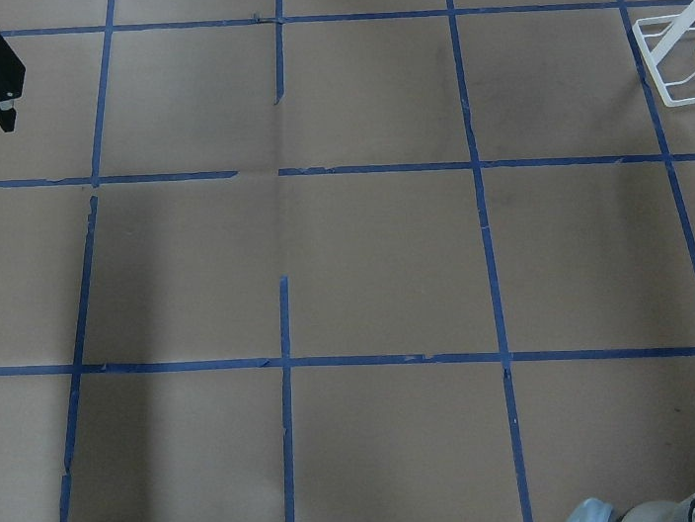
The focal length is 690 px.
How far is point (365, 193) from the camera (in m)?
0.866
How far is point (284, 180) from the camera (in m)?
0.876
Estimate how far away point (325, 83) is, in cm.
93.8
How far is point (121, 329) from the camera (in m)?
0.810
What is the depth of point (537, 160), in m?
0.869
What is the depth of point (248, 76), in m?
0.948
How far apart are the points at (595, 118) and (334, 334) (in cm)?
44.6
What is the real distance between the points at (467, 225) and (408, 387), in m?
0.208
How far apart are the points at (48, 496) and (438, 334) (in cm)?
46.4
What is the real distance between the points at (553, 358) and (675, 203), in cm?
25.4
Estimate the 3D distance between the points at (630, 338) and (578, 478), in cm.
16.7
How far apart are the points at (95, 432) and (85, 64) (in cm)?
49.1
